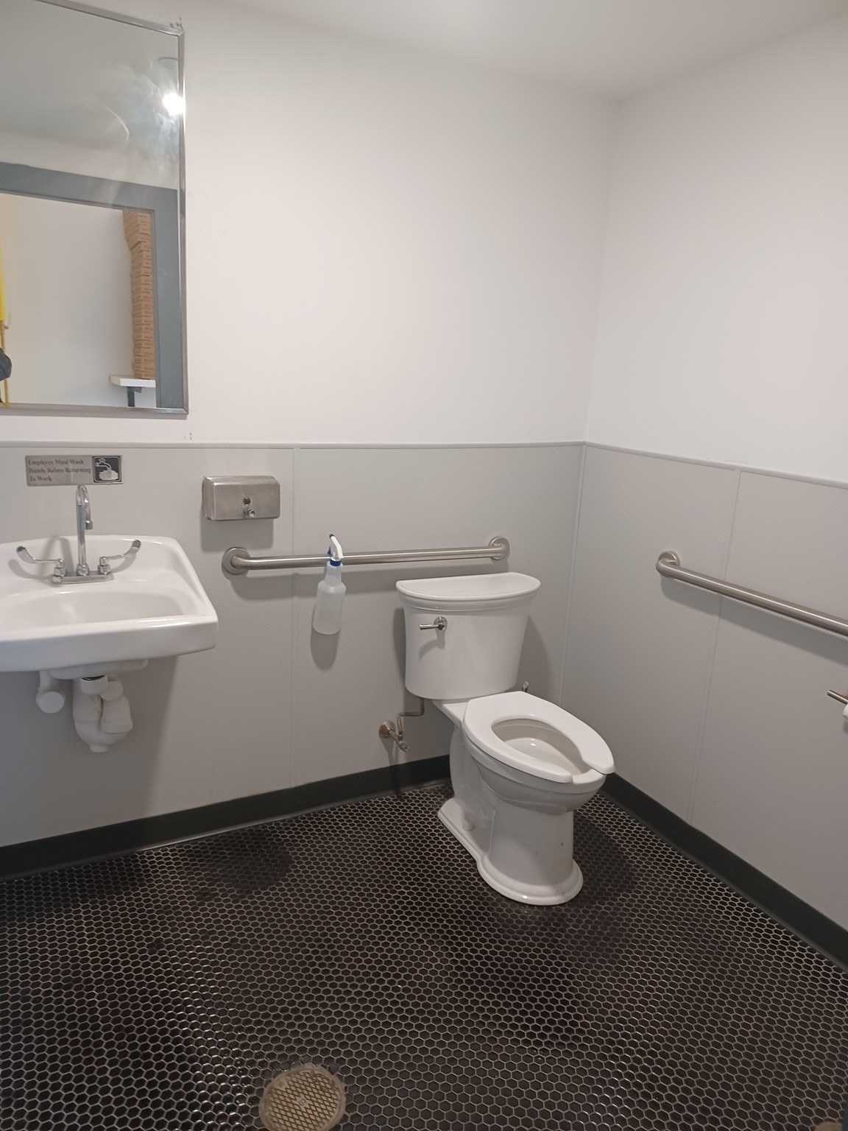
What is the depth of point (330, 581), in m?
2.398
